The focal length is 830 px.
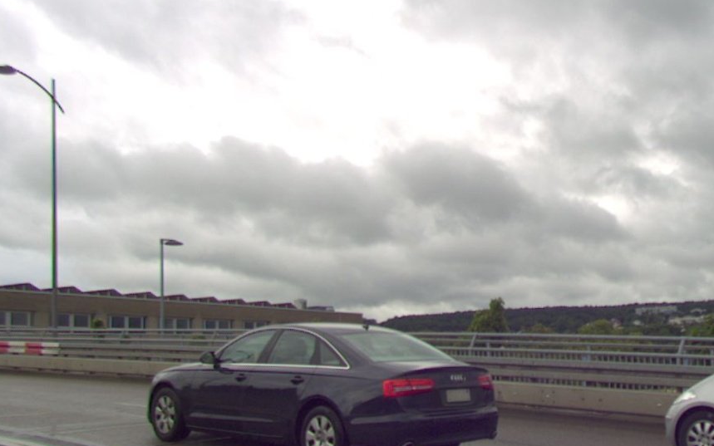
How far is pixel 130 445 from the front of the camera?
33.1 ft

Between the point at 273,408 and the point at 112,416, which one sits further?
the point at 112,416

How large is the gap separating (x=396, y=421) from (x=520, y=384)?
3.80ft

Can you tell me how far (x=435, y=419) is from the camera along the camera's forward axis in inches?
274

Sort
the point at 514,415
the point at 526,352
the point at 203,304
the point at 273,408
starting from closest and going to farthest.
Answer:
the point at 514,415 → the point at 273,408 → the point at 526,352 → the point at 203,304

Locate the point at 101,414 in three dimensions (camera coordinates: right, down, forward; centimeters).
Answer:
(-410, 308, 1419)

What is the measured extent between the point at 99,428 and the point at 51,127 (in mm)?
17246

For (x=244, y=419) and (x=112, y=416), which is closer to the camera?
(x=244, y=419)

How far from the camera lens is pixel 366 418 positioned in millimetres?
7590

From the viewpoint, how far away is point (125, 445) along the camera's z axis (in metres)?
10.1

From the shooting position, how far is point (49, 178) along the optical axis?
26.9 metres

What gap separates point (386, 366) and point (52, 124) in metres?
20.8

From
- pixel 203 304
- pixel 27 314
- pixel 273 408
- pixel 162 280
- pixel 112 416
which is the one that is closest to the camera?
pixel 273 408

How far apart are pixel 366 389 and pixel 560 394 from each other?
1.82 m

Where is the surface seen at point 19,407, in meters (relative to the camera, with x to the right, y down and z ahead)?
(-5.82, 3.20, 15.45)

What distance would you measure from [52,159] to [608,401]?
20430mm

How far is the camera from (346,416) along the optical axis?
24.9 ft

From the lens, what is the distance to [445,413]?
274 inches

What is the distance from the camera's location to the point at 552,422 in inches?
282

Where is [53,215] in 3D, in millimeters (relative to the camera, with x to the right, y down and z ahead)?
(-8960, -112, 26925)

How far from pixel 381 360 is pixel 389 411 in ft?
1.52

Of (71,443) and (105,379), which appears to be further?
(105,379)

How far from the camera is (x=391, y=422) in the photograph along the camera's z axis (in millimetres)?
7398
